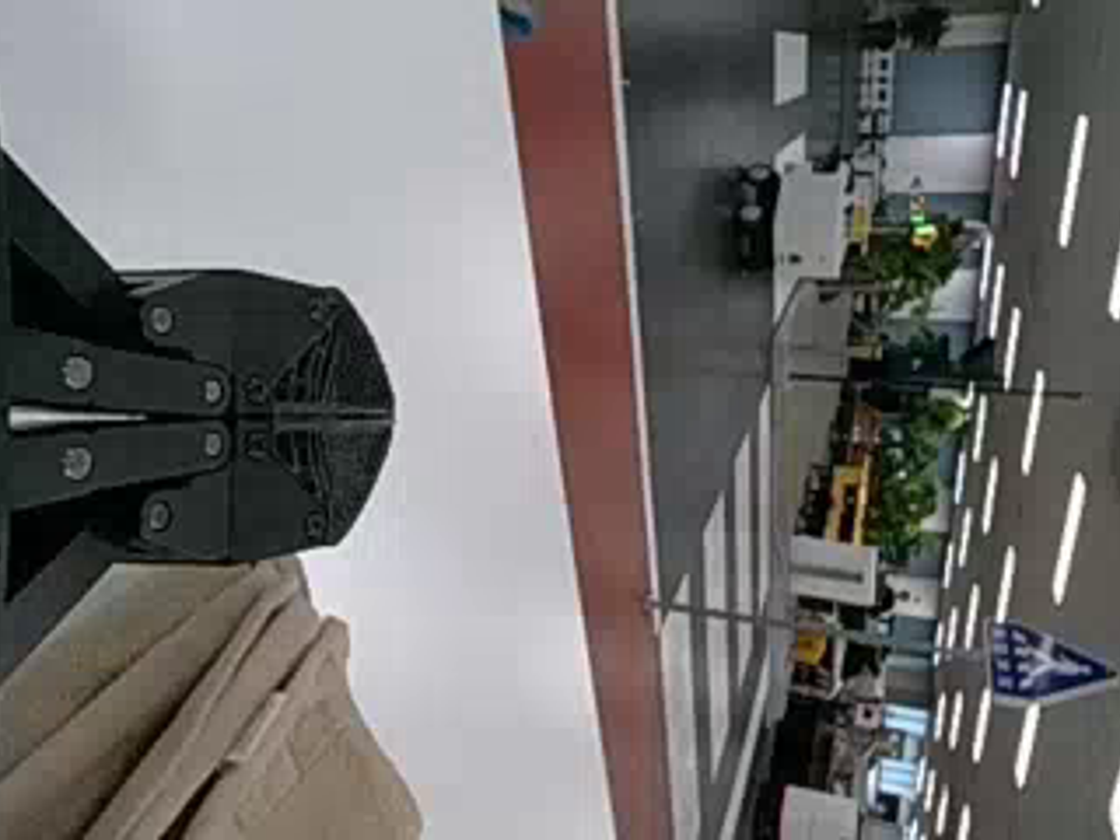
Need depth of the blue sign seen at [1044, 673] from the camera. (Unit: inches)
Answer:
Around 117.1 inches.
